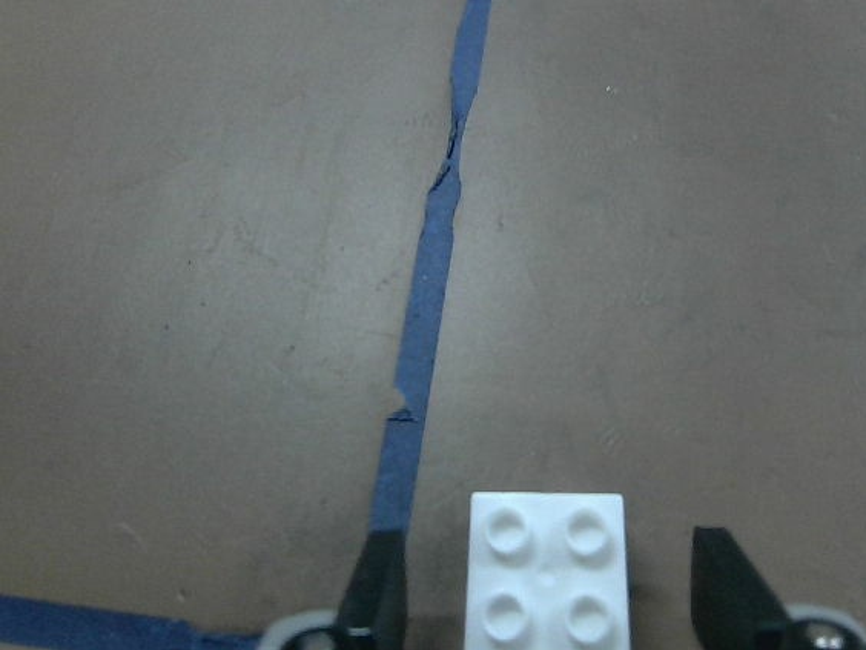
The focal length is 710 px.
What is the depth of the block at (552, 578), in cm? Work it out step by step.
Physical span ≈ 3.1 cm
Endpoints: (468, 577), (625, 579)
Apparent span = √((625 − 468)² + (579 − 577)²) = 157 px
Distance from the camera = focal length × physical span / apparent span = 710 × 3.1 / 157 = 14.0 cm
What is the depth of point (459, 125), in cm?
22.4
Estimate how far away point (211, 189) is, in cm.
22.3
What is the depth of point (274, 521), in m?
0.17
